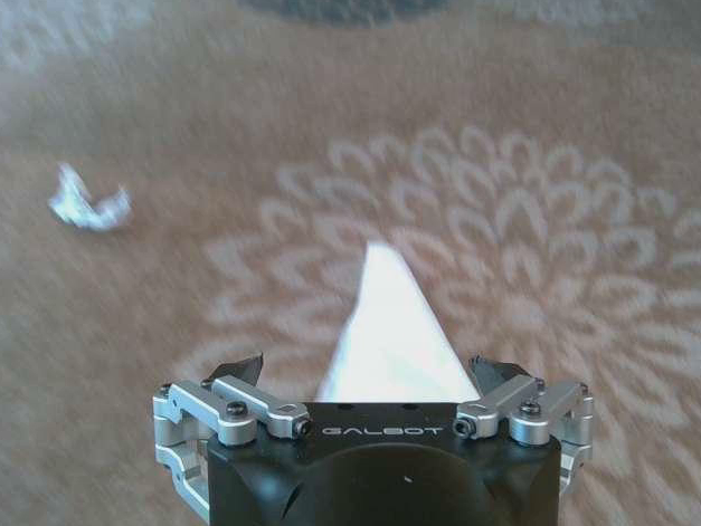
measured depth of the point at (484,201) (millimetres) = 378
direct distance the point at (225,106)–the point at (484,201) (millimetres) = 271
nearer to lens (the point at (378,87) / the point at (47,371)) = point at (47,371)
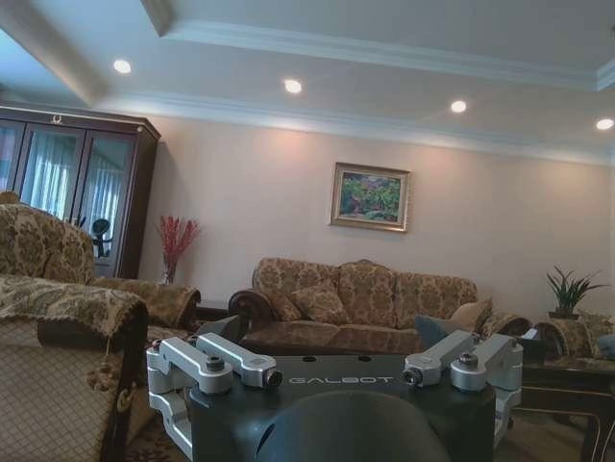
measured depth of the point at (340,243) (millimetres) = 3603
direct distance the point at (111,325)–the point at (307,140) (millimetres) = 2872
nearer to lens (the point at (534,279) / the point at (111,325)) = point at (111,325)
